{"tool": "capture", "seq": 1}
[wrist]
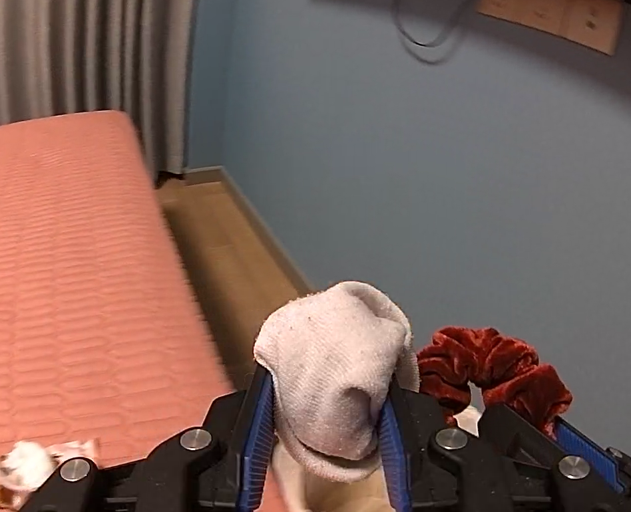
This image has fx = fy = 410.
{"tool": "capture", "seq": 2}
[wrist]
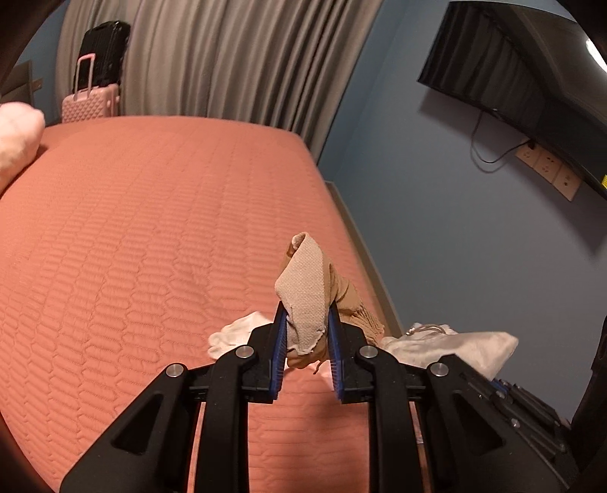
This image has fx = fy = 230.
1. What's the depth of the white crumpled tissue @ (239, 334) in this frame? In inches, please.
About 12 inches.
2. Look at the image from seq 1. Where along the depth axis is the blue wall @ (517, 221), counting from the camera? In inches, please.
About 24 inches.
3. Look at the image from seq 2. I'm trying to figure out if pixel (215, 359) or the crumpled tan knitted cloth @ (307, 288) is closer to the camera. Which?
The crumpled tan knitted cloth @ (307, 288).
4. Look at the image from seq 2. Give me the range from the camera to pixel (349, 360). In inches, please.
About 3 inches.
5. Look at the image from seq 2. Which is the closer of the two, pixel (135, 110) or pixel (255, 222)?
Pixel (255, 222).
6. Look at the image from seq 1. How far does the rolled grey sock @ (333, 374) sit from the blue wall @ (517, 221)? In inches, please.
About 24 inches.
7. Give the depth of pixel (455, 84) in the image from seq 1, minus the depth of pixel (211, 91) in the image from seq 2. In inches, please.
-21 inches.
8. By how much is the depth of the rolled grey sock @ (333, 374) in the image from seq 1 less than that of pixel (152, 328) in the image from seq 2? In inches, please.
7 inches.
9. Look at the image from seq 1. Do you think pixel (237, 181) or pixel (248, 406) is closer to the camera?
Pixel (248, 406).
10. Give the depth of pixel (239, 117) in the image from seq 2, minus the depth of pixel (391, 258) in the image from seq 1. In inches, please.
17 inches.
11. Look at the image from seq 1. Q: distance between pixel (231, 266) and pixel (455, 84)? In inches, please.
About 37 inches.
